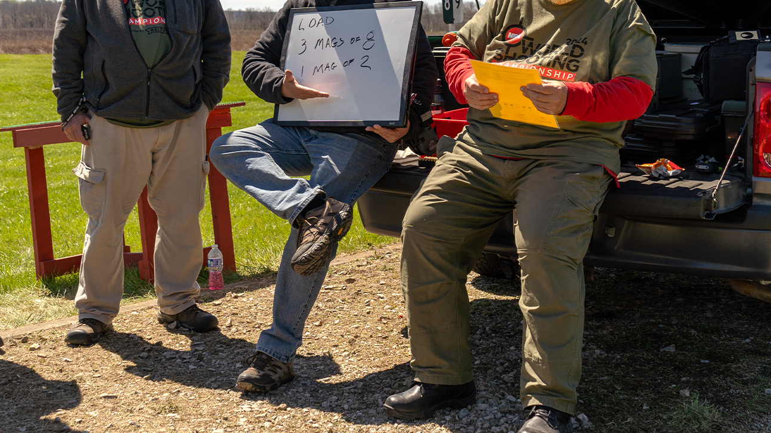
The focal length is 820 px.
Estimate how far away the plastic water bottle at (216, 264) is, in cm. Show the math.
Edges: (214, 244), (216, 290)
Actual size: about 27.1 cm
Size in the image = sqrt((216 - 214)^2 + (290 - 244)^2) = 46 px
Depth = focal length * actual size / size in the image = 820 * 27.1 / 46 = 483.1 cm
